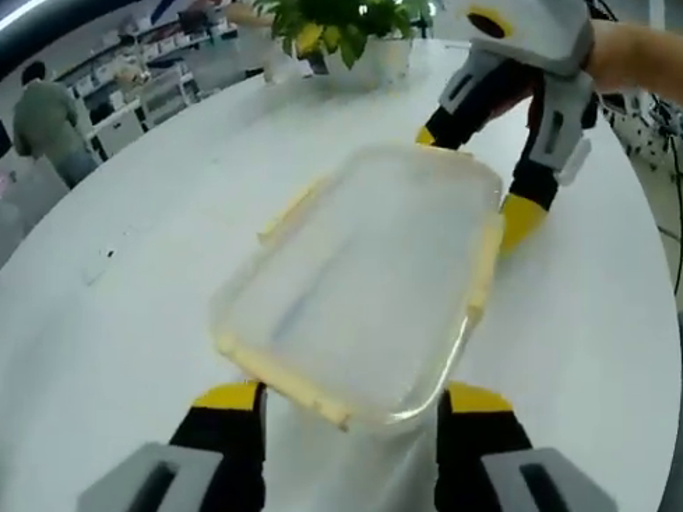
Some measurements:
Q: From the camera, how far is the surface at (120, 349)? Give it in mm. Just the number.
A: 196
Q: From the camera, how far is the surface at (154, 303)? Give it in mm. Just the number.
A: 228
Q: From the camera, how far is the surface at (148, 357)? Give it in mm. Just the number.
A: 189
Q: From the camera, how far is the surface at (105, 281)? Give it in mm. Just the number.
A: 263
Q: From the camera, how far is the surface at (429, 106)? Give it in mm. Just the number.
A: 448
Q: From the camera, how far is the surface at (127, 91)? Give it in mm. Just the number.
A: 2776
